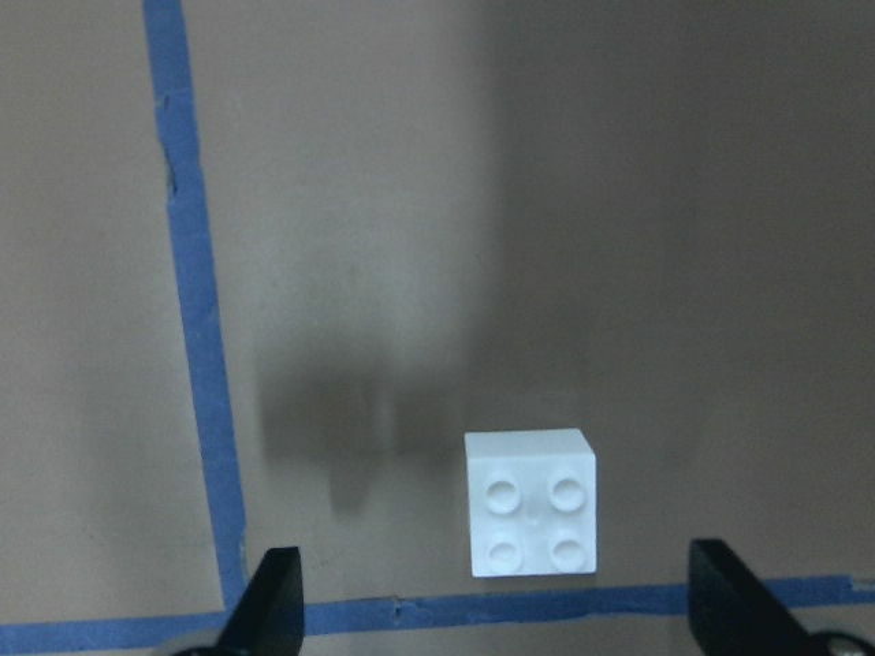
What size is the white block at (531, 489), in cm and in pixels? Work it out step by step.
Real size ≈ 3.6 cm
Edges: (529, 430), (534, 574)
Size in pixels = √((534 - 529)² + (574 - 430)²) = 144 px
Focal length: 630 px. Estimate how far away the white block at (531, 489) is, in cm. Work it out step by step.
Distance = focal length · real size / size in pixels = 630 · 3.6 / 144 = 15.8 cm
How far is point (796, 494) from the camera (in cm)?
17.9
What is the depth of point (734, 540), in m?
0.18
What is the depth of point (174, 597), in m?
0.18
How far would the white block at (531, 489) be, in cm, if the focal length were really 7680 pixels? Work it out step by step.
Distance = focal length · real size / size in pixels = 7680 · 3.6 / 144 = 192.0 cm
